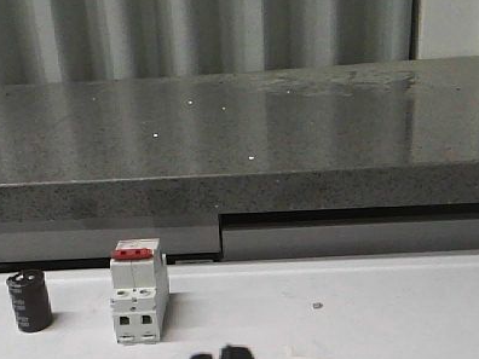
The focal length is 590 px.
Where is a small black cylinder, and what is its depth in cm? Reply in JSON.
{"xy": [29, 295], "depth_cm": 49.0}
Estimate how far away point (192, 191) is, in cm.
55.8
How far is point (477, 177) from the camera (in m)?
0.542
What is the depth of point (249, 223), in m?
0.596
